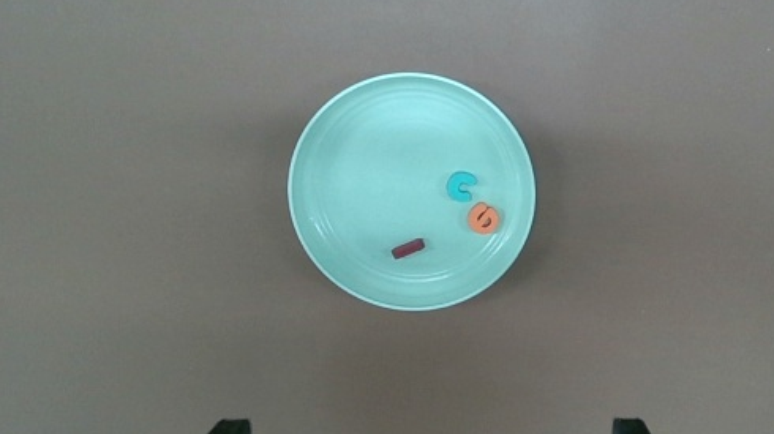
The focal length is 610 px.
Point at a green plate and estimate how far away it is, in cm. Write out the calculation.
Position in the image: (375, 158)
Edges: (288, 191), (534, 191)
Size in the image = 534 - 288 = 246 px
Physical size: about 19.7 cm
Depth = focal length * physical size / size in the image = 610 * 19.7 / 246 = 48.8 cm
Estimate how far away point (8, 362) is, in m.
0.549
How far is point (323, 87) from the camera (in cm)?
49.2
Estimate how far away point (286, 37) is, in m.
0.481
